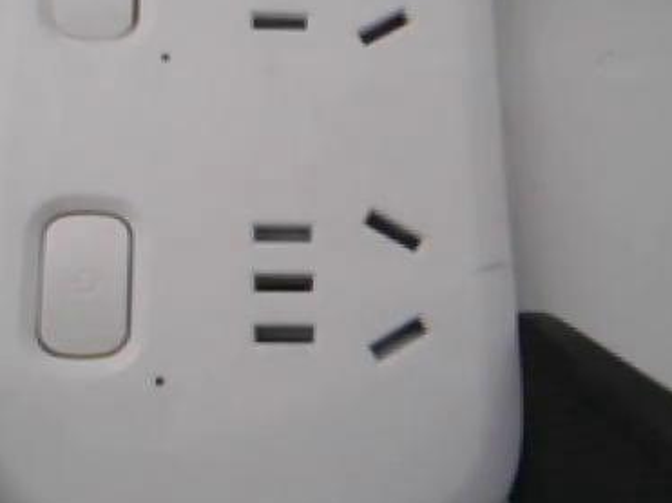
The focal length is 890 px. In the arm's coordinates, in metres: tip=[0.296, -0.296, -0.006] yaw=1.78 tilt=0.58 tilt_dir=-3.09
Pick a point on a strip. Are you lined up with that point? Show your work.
Strip: pixel (230, 460)
Spot straight below the gripper: (239, 419)
Offset right in the image: about -0.004 m
Offset up in the image: about -0.003 m
Image right, in the arm's axes = (cos(yaw), sin(yaw)) = (cos(1.78), sin(1.78)) = (-0.208, 0.978)
Image up, in the arm's axes = (-sin(yaw), cos(yaw)) = (-0.978, -0.208)
Move = offset right * image right + offset up * image up = -0.004 * (-0.208, 0.978) + (-0.003) * (-0.978, -0.208) = (0.004, -0.003) m
New position = tip + move = (0.296, -0.296) + (0.004, -0.003) = (0.300, -0.299) m
Length of the move = sqrt(0.004^2 + (-0.003)^2) = 0.005 m
Lined up (within 0.02 m)? 0.005 < 0.02, so yes
